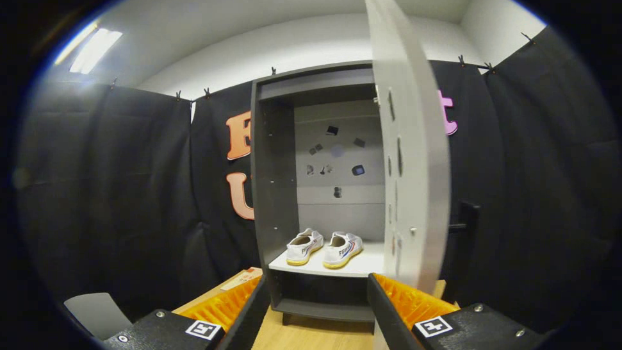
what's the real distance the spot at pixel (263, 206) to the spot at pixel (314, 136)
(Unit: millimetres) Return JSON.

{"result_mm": 394}

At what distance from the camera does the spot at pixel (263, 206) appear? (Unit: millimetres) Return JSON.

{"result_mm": 561}

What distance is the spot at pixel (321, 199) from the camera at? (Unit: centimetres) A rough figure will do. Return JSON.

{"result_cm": 78}

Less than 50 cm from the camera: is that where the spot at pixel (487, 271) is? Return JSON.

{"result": false}

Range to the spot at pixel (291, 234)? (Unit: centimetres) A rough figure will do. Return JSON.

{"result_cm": 72}

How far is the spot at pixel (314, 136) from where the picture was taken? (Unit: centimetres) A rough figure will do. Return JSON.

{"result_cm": 81}

